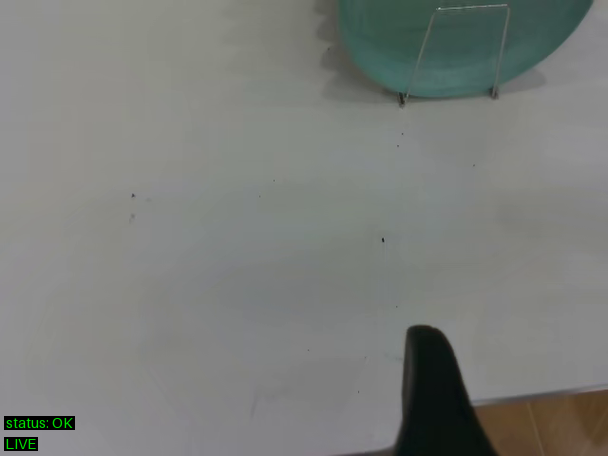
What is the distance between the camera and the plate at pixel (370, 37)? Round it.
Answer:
The plate at pixel (370, 37) sits about 20 inches away.
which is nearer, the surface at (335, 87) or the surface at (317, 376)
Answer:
The closer one is the surface at (317, 376).
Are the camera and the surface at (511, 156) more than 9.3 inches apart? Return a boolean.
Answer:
True
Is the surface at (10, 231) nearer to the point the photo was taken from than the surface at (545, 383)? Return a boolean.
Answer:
False
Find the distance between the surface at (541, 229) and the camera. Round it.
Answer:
19 inches or so.
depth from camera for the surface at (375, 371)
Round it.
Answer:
Close to 17 inches.
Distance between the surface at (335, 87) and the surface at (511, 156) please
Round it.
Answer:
Best guess: 7 inches.
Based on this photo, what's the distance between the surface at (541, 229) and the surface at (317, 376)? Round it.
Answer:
Close to 8 inches.
